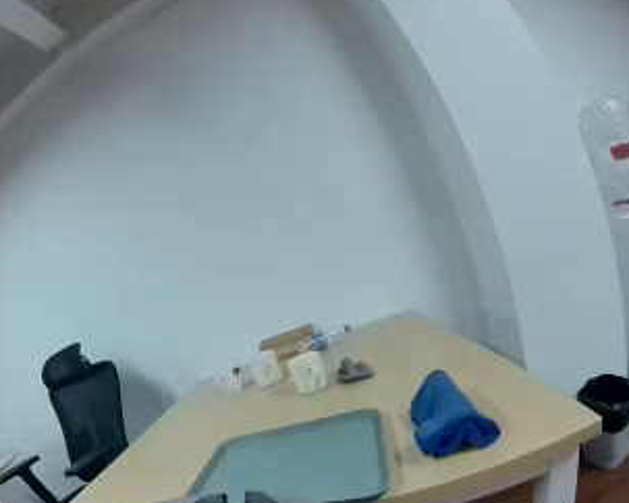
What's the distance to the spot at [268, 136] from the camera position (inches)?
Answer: Around 53.3 inches.
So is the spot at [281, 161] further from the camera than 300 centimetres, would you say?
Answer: No
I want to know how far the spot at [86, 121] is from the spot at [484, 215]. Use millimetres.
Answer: About 1837 millimetres.
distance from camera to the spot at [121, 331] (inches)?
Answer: Roughly 51.1 inches.
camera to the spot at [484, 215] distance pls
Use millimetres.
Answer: About 1107 millimetres.
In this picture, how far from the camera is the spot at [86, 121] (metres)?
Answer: Looks like 1.370 metres.
